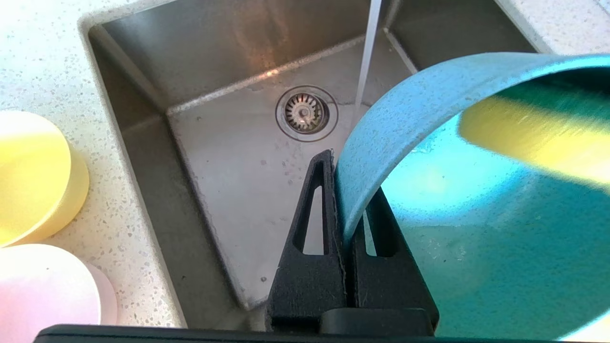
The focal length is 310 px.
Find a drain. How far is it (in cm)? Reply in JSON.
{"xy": [306, 111], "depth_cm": 60.7}
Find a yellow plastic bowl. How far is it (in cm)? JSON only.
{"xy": [43, 168], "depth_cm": 29.8}
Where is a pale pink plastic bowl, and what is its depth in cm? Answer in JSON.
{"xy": [49, 288], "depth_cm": 25.5}
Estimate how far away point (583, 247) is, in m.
0.143
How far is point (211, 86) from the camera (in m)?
0.574
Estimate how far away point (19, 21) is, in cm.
36.2
